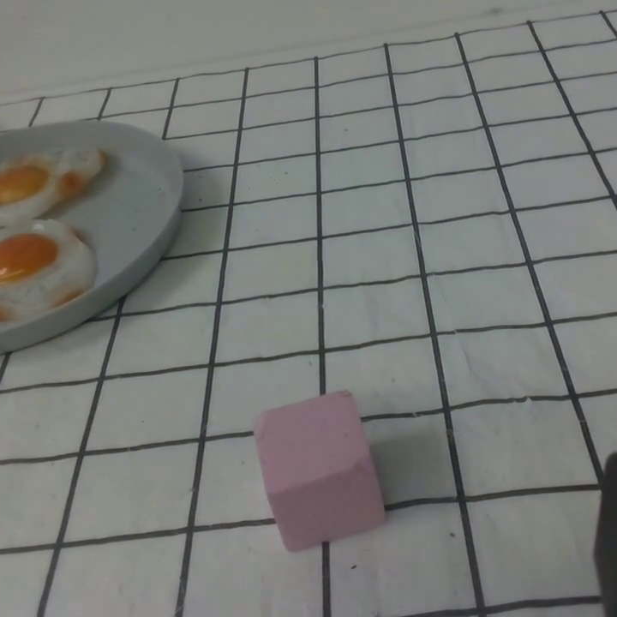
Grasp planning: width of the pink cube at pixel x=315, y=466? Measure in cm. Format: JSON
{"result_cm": 3}
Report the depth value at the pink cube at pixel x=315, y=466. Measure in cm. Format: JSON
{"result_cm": 24}
